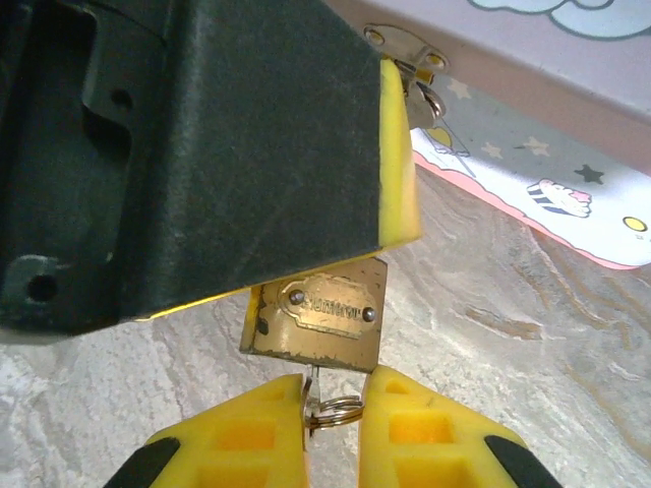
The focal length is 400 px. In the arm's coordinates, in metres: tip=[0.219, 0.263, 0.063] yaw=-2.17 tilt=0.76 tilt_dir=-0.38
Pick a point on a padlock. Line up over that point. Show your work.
Padlock: pixel (316, 323)
Going straight down, the gripper lands at: (331, 394)
Error right in the picture ≈ 0.001 m
Error up in the picture ≈ 0.016 m
Picture right, in the arm's axes = (cos(yaw), sin(yaw)) = (cos(-2.17), sin(-2.17)) = (-0.564, -0.826)
Picture up, in the arm's axes = (-sin(yaw), cos(yaw)) = (0.826, -0.564)
Move = error right * picture right + error up * picture up = 0.001 * (-0.564, -0.826) + 0.016 * (0.826, -0.564) = (0.013, -0.010) m
Target = tip + move = (0.219, 0.263) + (0.013, -0.010) = (0.232, 0.253) m
Length of the move = sqrt(0.013^2 + (-0.010)^2) = 0.016 m
Already lined up (within 0.02 m)? 0.016 < 0.02, so yes
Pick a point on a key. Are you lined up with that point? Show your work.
Key: pixel (310, 389)
Going straight down, the gripper lands at: (331, 394)
Error right in the picture ≈ -0.003 m
Error up in the picture ≈ 0.002 m
Picture right, in the arm's axes = (cos(yaw), sin(yaw)) = (cos(-2.17), sin(-2.17)) = (-0.564, -0.826)
Picture up, in the arm's axes = (-sin(yaw), cos(yaw)) = (0.826, -0.564)
Move = error right * picture right + error up * picture up = -0.003 * (-0.564, -0.826) + 0.002 * (0.826, -0.564) = (0.003, 0.001) m
Target = tip + move = (0.219, 0.263) + (0.003, 0.001) = (0.222, 0.264) m
Length of the move = sqrt(0.003^2 + 0.001^2) = 0.003 m
Lined up (within 0.02 m)? 0.003 < 0.02, so yes
